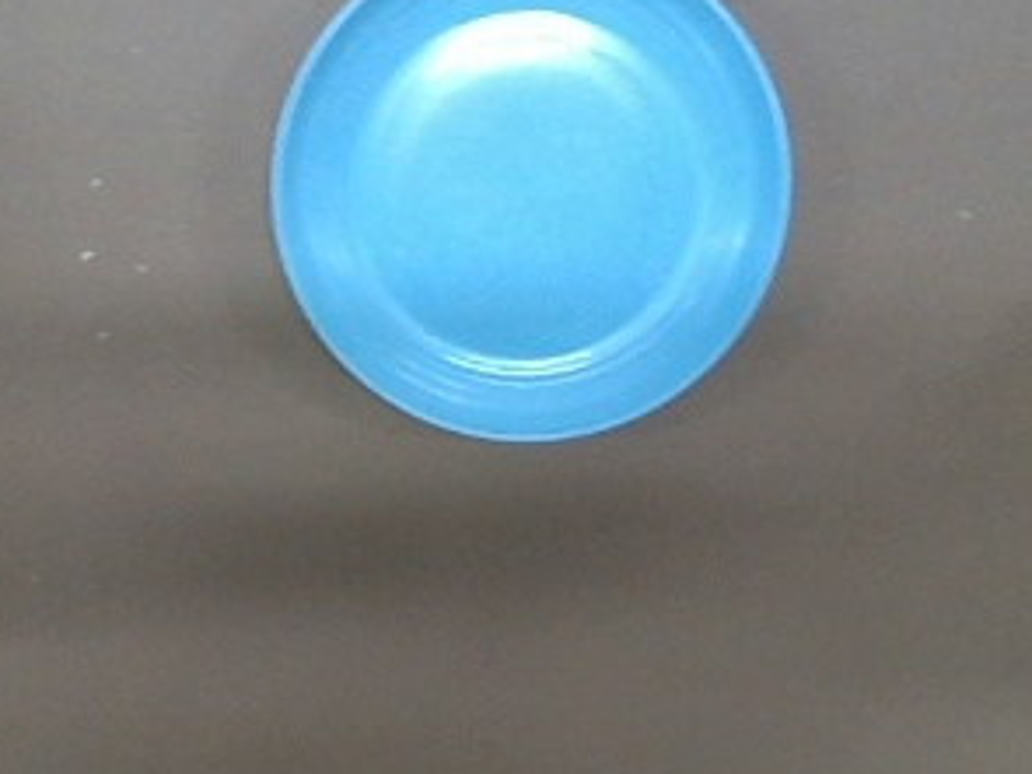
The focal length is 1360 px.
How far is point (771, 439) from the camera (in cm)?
56.4
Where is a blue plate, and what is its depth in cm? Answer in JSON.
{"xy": [533, 173], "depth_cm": 53.7}
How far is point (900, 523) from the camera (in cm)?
57.1
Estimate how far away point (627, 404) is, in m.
0.543
